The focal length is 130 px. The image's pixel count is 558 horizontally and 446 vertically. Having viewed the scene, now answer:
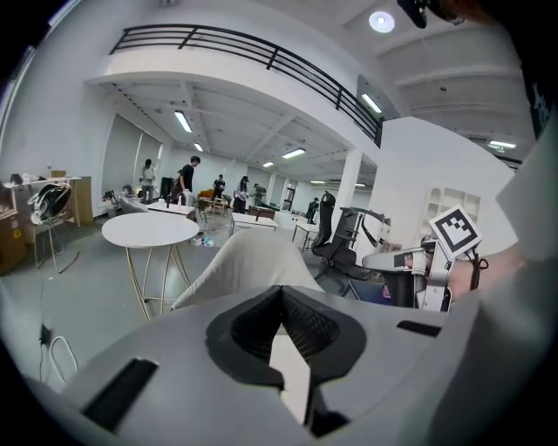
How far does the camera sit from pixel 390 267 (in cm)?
16.1

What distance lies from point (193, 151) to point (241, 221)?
4856mm

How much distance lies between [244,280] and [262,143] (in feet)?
13.130

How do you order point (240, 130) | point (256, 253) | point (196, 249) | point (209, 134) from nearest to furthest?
point (256, 253), point (196, 249), point (240, 130), point (209, 134)

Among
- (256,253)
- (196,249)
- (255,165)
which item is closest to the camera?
(256,253)

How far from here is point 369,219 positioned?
1.707 metres

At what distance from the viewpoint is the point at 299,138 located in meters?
3.201

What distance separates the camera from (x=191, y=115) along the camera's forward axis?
2.429 metres

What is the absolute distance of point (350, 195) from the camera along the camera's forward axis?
8.233 feet

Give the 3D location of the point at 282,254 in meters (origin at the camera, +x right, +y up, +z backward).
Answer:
(0.013, -0.122, -0.485)

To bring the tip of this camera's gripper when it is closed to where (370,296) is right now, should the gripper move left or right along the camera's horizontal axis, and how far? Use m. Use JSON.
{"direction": "right", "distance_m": 0.658}

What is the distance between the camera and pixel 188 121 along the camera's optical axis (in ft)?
8.947

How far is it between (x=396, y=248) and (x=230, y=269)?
2.559 metres

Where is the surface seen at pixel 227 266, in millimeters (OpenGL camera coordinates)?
(-168, -144, -402)

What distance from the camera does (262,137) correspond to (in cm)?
345.3

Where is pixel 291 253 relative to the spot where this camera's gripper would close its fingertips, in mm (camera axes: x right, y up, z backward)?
(41, -66, -376)

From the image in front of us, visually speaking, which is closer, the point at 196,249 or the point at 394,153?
the point at 196,249

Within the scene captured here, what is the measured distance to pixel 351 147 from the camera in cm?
233.1

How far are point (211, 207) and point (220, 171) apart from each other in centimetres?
153.0

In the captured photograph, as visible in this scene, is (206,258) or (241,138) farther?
(241,138)

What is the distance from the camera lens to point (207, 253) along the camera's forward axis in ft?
5.408

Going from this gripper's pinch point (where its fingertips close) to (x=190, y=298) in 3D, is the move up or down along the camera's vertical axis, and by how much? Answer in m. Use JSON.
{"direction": "down", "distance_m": 0.142}

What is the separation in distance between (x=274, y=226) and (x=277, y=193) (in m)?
3.068

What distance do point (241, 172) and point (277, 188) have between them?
1673 millimetres

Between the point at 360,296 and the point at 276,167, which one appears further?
the point at 276,167

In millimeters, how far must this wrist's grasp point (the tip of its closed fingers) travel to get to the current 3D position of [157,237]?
599

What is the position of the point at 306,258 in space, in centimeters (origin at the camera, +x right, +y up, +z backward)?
(49.7, -64.5, -227.7)
